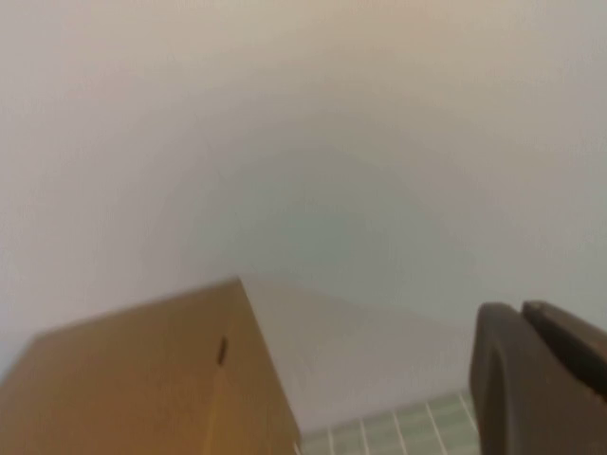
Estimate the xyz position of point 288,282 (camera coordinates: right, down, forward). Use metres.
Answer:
(-0.009, 0.058, 0.692)

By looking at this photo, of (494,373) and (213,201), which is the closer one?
(494,373)

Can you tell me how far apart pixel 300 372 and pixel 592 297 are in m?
0.385

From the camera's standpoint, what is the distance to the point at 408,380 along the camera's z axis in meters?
0.783

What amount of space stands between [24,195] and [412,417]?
56.9cm

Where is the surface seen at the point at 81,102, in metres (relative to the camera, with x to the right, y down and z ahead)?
(-0.215, -0.132, 0.578)

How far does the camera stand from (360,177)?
633 millimetres

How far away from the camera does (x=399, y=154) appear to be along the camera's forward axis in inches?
24.49

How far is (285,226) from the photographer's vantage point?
2.153 ft

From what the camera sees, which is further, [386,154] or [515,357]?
[386,154]

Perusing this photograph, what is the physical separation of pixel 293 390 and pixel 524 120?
44.4 cm

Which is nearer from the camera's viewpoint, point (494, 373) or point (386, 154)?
point (494, 373)

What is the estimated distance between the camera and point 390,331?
0.739 meters

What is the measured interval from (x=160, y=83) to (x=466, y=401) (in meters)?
0.574

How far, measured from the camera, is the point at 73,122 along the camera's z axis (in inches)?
23.11

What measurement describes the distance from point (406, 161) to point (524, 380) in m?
0.566

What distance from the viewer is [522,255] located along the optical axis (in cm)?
69.5

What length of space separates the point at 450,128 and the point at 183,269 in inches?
13.41

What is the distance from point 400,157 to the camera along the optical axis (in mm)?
624

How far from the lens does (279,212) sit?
0.648m

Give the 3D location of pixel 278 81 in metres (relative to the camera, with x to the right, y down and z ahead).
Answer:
(-0.018, -0.153, 0.578)
